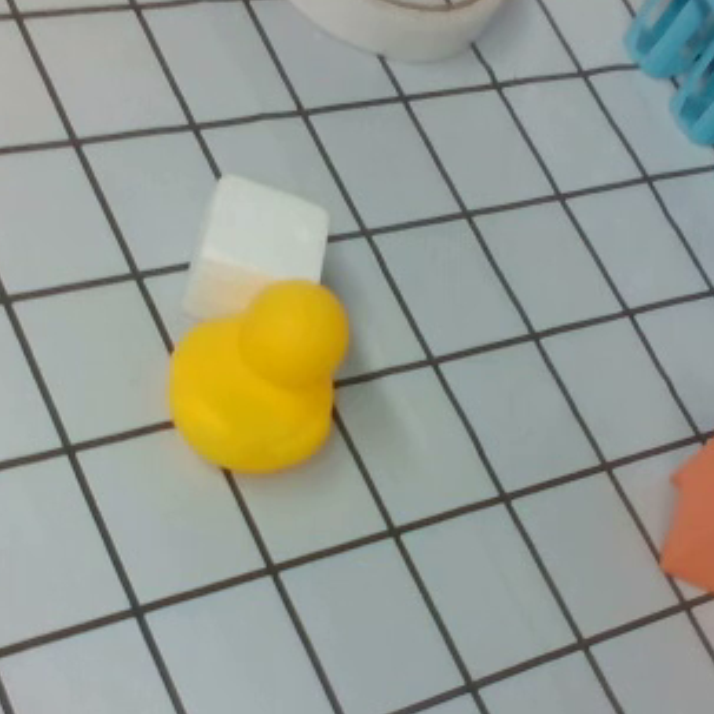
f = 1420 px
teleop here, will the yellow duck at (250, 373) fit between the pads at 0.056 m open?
Yes.

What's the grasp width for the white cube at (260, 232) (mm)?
Roughly 36 mm.

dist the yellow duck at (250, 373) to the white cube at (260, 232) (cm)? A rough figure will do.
Roughly 5 cm.

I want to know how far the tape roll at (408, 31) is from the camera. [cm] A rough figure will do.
Roughly 48 cm.

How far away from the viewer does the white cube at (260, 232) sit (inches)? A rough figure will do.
Roughly 16 in.

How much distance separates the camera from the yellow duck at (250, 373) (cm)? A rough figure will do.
Roughly 38 cm.

